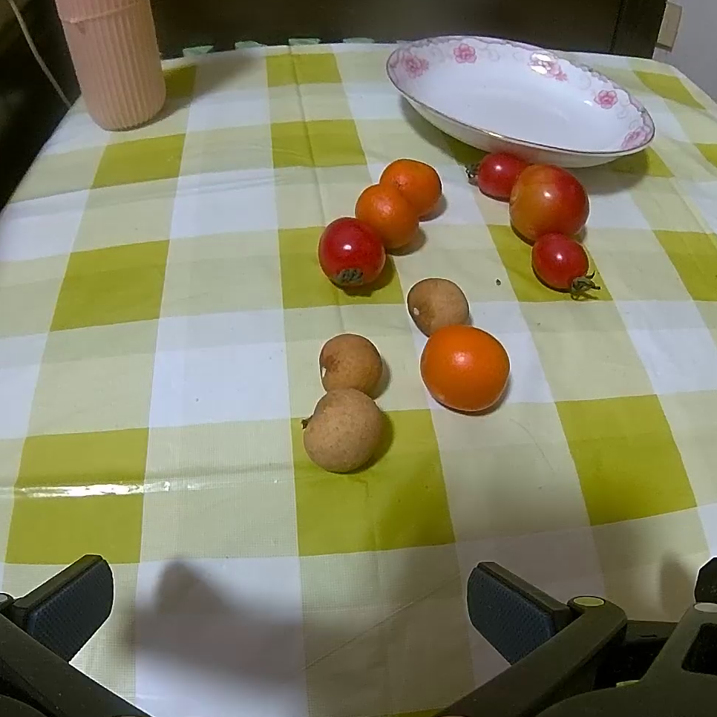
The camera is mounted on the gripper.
Question: To widen the gap between the red tomato near <548, 200> and the small brown fruit near <437, 303>, which way in the picture should the red tomato near <548, 200> be slid, right or left?
Answer: right

Question: Which side of the red tomato near <548, 200>, right or left in the camera view, faces away from the small brown fruit near <437, 303>?
Answer: right

